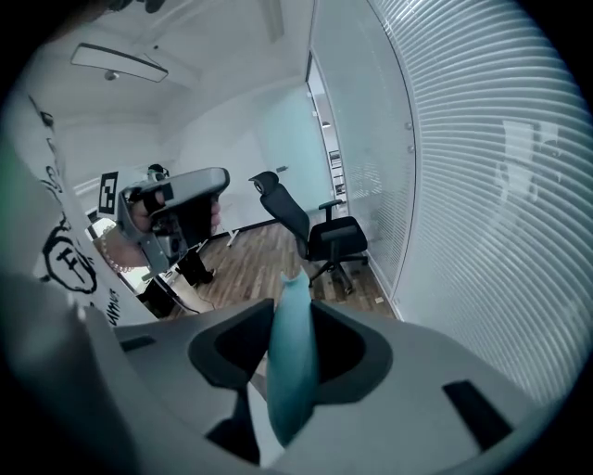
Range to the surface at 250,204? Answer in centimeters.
275.6 cm.

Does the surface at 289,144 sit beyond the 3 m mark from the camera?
No.

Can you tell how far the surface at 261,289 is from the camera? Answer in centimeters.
149.8 cm.

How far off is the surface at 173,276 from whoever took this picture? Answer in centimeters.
208.7 cm.

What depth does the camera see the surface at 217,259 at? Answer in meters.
2.323 m.

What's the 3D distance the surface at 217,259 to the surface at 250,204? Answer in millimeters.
1260 mm.

